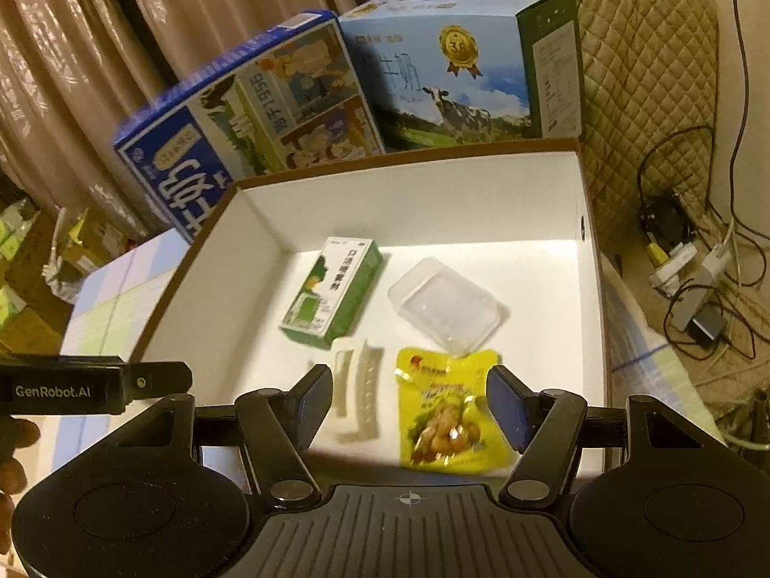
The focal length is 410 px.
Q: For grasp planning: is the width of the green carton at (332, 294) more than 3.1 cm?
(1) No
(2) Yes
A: (2) Yes
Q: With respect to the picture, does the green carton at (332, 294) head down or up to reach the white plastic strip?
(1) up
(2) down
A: (2) down
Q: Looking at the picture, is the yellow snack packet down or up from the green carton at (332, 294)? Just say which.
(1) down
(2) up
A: (1) down
